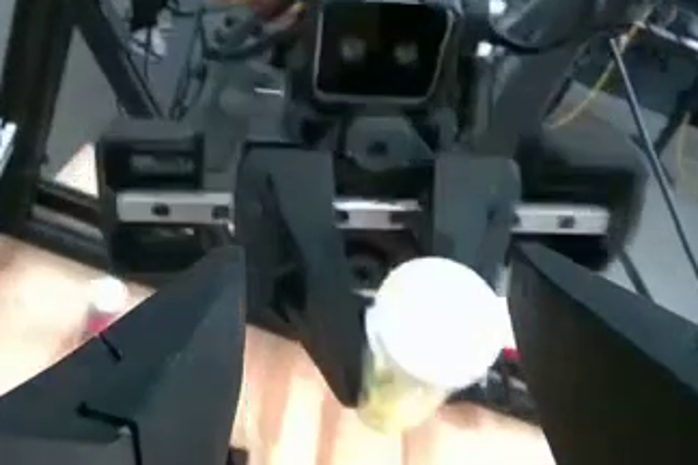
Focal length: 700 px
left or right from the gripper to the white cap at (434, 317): right
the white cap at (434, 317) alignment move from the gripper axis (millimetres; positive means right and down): (12, 26)
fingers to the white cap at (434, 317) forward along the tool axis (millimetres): 30
